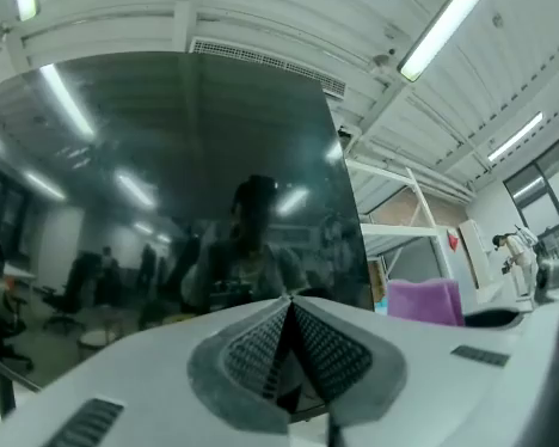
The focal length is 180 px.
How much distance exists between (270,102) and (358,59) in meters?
1.548

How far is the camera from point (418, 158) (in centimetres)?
216.7

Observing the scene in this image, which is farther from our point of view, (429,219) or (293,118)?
(429,219)

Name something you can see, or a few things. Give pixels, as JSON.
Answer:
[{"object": "screen", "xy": [155, 222]}]

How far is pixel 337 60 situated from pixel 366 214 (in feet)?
4.612

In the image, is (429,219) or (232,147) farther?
(429,219)

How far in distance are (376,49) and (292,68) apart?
0.802 m

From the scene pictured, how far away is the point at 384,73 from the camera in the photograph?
0.923m

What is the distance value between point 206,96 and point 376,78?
5.937ft

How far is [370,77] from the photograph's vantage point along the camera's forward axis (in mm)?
1251

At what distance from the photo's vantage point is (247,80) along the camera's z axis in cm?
34.5

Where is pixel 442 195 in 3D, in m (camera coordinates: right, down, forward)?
(2.934, -0.455, 2.545)

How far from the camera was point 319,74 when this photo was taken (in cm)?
111.6

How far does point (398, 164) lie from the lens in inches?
76.33

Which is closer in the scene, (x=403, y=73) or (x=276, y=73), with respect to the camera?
(x=276, y=73)

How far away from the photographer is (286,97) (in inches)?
14.09

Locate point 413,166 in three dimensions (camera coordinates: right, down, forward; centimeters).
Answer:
(172.7, -70.6, 191.5)

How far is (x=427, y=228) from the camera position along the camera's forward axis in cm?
102.3
